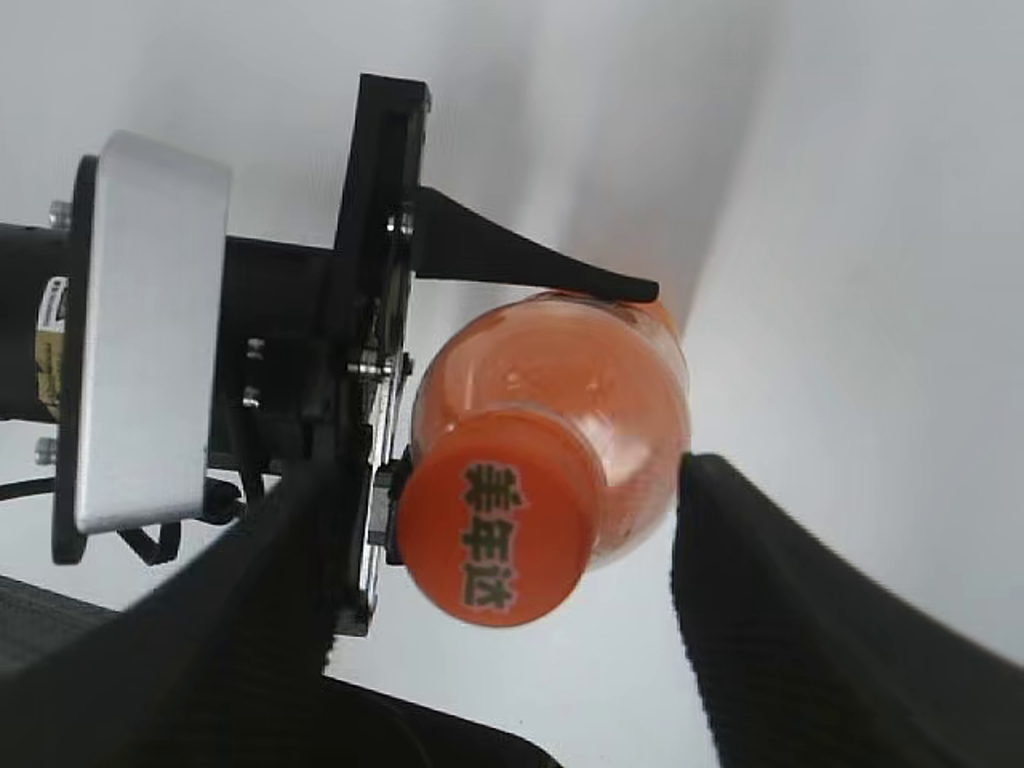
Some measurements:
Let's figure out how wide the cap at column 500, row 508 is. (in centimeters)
Something like 2.9 cm.

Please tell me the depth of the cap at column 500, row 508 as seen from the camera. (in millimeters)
The depth is 114 mm.

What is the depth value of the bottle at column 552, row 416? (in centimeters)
12.6 cm or so.

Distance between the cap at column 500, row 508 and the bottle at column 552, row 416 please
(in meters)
0.019 m or so.

